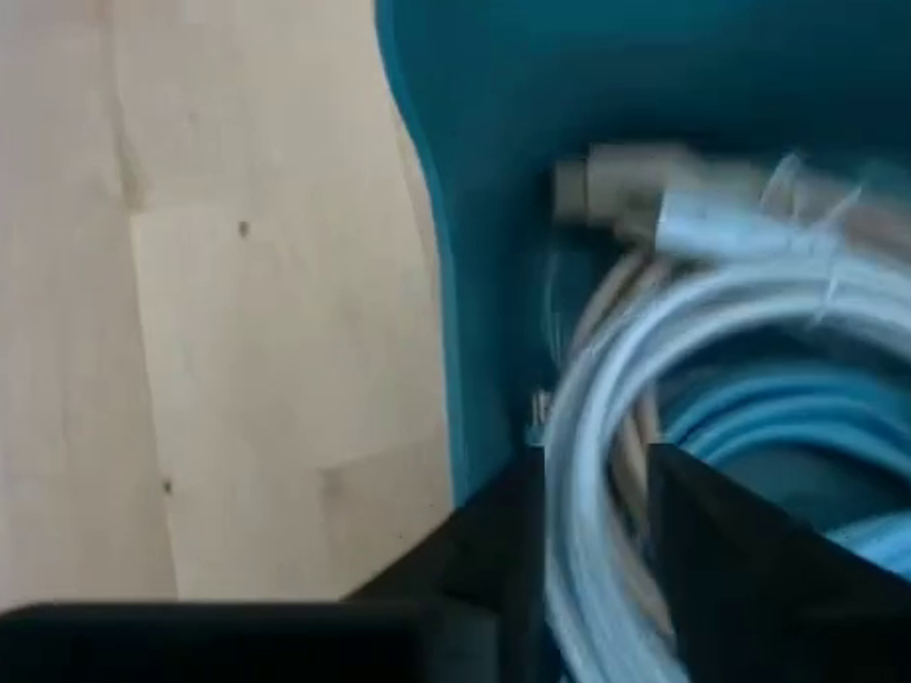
Do I correct left or right to get aligned with the white coil seen at column 870, row 295?
right

What's the remaining forward stroke to the white coil seen at column 870, row 295? In cm, please.
5.2

